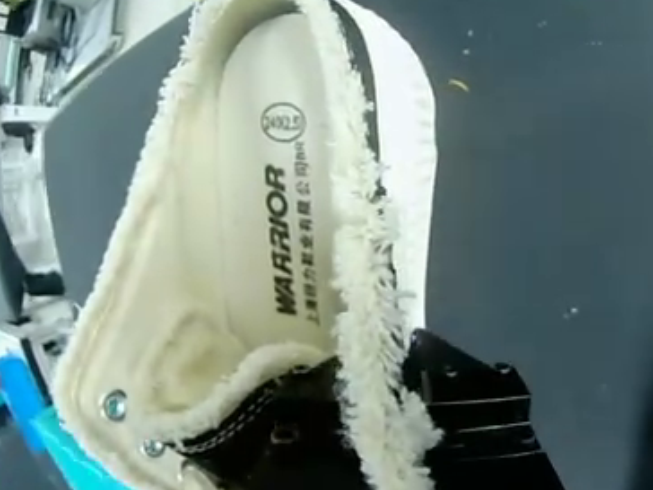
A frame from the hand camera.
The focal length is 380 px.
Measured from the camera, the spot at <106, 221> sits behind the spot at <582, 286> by 19.8 cm.
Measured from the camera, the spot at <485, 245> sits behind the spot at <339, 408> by 14.6 cm.
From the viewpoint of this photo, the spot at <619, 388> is 20.8 cm away.
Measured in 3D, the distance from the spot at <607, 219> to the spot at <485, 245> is 8.4 cm.
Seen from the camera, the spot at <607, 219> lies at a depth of 19.2 cm.
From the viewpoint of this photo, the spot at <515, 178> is 21.3 cm away.
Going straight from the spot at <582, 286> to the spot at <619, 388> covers 9.7 cm.
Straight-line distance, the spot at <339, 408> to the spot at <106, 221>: 42.5 cm.
